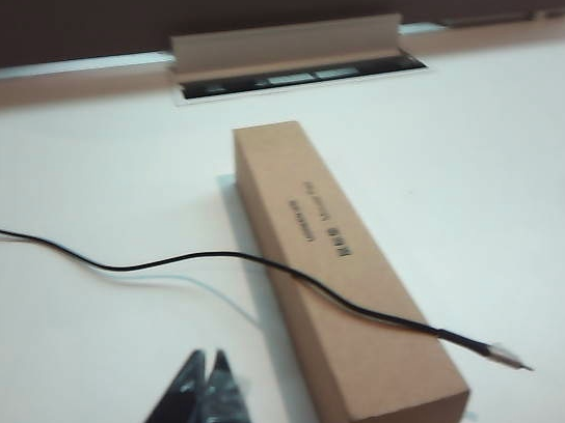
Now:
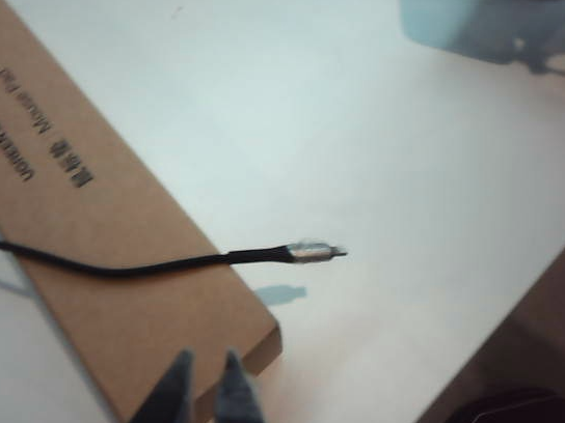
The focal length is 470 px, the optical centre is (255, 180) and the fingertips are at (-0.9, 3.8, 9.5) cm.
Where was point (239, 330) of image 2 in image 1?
[439, 380]
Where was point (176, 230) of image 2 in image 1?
[402, 302]
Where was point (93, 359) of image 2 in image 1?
[332, 354]
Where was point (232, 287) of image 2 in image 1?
[437, 352]
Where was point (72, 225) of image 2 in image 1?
[333, 274]
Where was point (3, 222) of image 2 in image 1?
[290, 258]
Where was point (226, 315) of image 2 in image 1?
[431, 367]
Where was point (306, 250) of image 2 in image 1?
[498, 352]
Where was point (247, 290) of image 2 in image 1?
[449, 359]
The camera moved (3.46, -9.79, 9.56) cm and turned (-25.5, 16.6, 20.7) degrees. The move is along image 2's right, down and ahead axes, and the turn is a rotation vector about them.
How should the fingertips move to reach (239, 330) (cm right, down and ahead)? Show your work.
In image 1: (439, 380)
Lens distortion: small
Without the rotation = (439, 380) rotated by (25.5, -16.6, -20.7) degrees = (305, 113)
Parallax in y = 113 - 330 = -217 px
Pixels from centre = 113 - 180 = -67 px
Depth = (focal length × move down - pixels from centre × move ahead) / parallax = (470 × (-9.79) - (-67) × 9.56) / (-217) = (-4601.3 - (-640.52)) / (-217) = -3960.78 / (-217) = 18.3 cm
Right of the camera = (x - centre x) × depth / focal length = (239 - 255) × 18.3 / 470 = -0.6 cm
Down from the camera = (y - centre y) × depth / focal length = (330 - 180) × 18.3 / 470 = 5.8 cm
From the fingertips = (right, down, depth) - fingertips = (-0.6, 5.8, 18.3) - (-0.9, 3.8, 9.5) = (0.3, 2.0, 8.8) cm
Between the fingers? no
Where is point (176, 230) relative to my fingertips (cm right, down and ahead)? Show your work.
In image 1: (402, 302)
Lens distortion: small
Without the rotation = (402, 302) rotated by (25.5, -16.6, -20.7) degrees = (257, 58)
Parallax in y = 58 - 230 = -172 px
Pixels from centre = 58 - 180 = -122 px
Depth = (focal length × move down - pixels from centre × move ahead) / parallax = (470 × (-9.79) - (-122) × 9.56) / (-172) = (-4601.3 - (-1166.32)) / (-172) = -3434.98 / (-172) = 20.0 cm
Right of the camera = (x - centre x) × depth / focal length = (176 - 255) × 20.0 / 470 = -3.4 cm
Down from the camera = (y - centre y) × depth / focal length = (230 - 180) × 20.0 / 470 = 2.1 cm
From the fingertips = (right, down, depth) - fingertips = (-3.4, 2.1, 20.0) - (-0.9, 3.8, 9.5) = (-2.5, -1.7, 10.5) cm
Between the fingers? no
